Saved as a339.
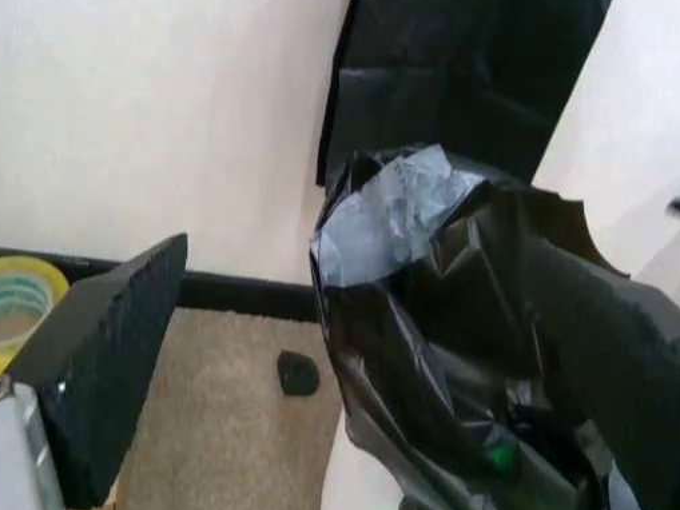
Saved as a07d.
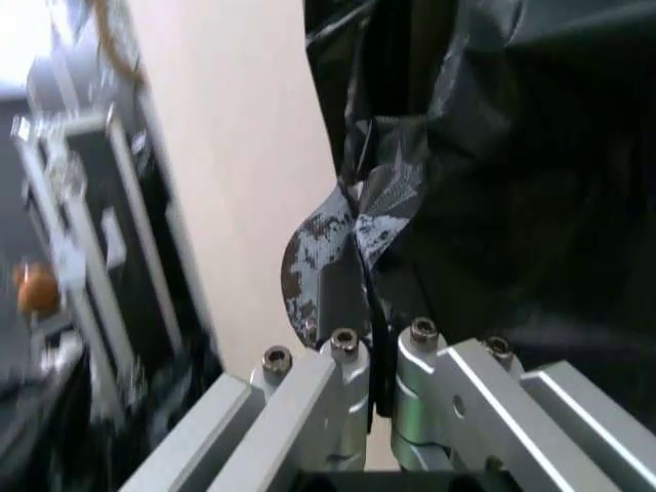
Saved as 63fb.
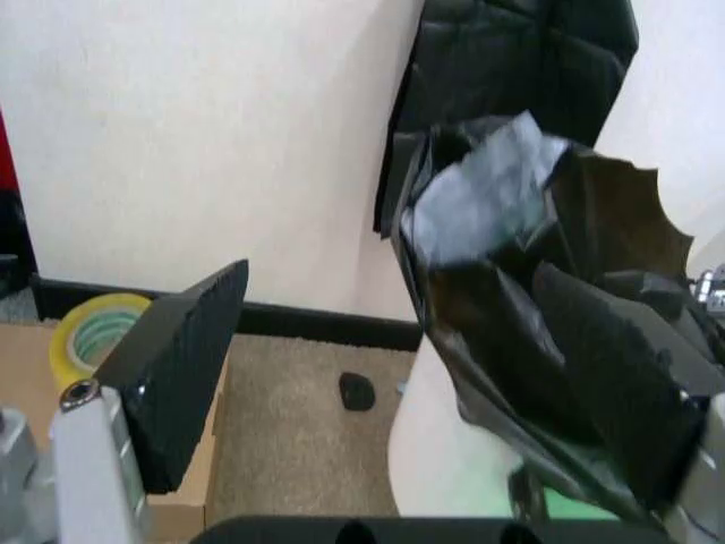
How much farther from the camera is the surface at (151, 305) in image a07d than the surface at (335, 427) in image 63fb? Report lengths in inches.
19.6 inches

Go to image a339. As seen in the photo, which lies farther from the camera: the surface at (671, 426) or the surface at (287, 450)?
the surface at (287, 450)

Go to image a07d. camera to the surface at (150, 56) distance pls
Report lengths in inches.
23.6 inches

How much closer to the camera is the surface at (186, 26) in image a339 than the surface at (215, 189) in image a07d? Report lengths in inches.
4.3 inches

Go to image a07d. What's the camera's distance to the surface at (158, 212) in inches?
45.8 inches

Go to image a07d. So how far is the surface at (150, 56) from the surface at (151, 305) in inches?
26.1 inches

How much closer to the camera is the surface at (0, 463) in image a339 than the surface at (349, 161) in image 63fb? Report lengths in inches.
18.7 inches

